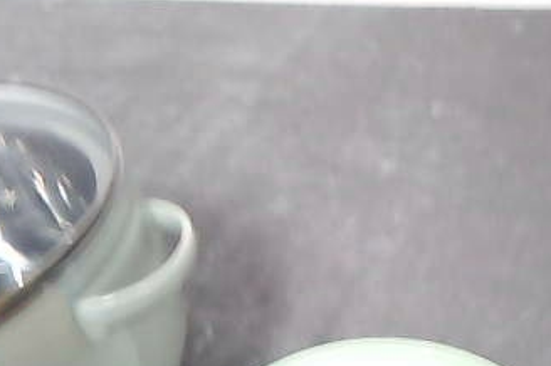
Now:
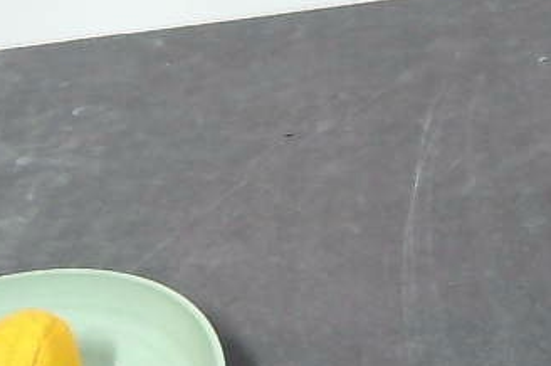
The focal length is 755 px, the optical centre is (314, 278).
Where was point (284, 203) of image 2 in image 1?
out of view
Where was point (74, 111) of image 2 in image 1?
[434, 109]
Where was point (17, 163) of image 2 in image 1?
[382, 168]
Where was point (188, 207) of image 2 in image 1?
out of view
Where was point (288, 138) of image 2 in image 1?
out of view
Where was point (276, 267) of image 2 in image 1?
out of view
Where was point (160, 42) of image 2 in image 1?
[519, 26]
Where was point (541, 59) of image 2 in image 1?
out of view
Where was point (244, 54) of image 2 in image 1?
out of view
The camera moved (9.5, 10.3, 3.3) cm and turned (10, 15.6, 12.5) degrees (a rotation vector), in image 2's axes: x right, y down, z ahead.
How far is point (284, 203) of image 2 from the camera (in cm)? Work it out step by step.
Same point in image 1: out of view, so can't triangulate
Depth ≈ 43.0 cm
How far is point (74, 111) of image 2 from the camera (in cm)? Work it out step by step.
Same point in image 1: (434, 109)
Lens distortion: small
Corrected for the turn = (434, 109) rotated by (-10, -15.6, -12.5) degrees = (203, 244)
Disparity in y = 244 - 111 = 133 px
Pixels from centre = 244 - 278 = -34 px
Depth = (focal length * move down - pixels from centre * move ahead) / disparity = (755 * 10.3 - (-34) * 3.3) / 133 = (7776.5 - (-112.2)) / 133 = 7888.7 / 133 = 59.3 cm
